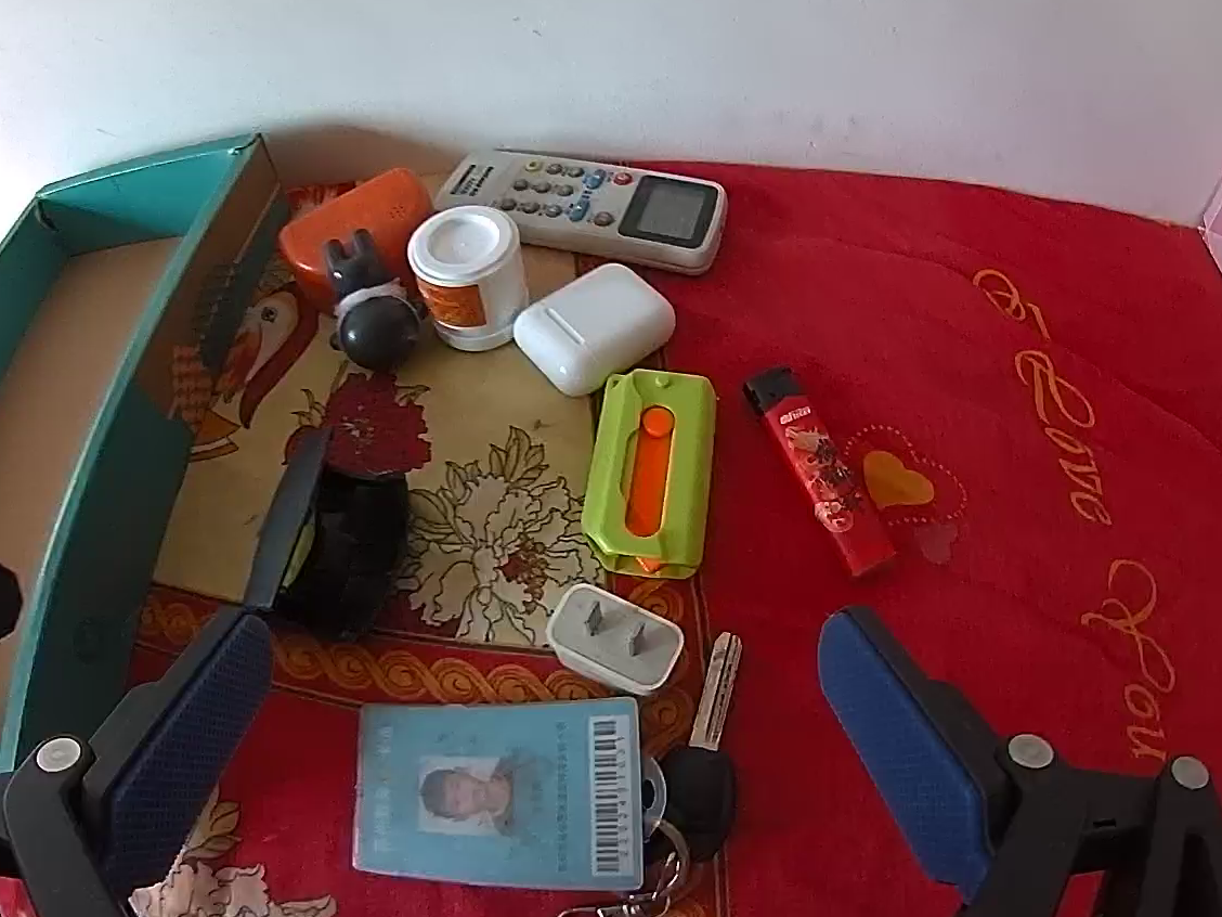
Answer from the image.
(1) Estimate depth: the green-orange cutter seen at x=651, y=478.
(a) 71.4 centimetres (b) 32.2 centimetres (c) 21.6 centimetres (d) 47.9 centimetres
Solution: c
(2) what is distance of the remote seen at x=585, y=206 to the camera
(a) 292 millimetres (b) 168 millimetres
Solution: a
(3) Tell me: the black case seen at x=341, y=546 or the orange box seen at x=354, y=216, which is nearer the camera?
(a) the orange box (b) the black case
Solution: b
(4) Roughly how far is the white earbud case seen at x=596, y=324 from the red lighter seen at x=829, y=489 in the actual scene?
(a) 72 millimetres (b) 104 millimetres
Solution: b
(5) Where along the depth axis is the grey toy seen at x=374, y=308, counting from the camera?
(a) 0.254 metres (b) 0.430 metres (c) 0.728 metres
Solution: a
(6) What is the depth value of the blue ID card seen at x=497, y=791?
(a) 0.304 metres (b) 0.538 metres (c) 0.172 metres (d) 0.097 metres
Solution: c
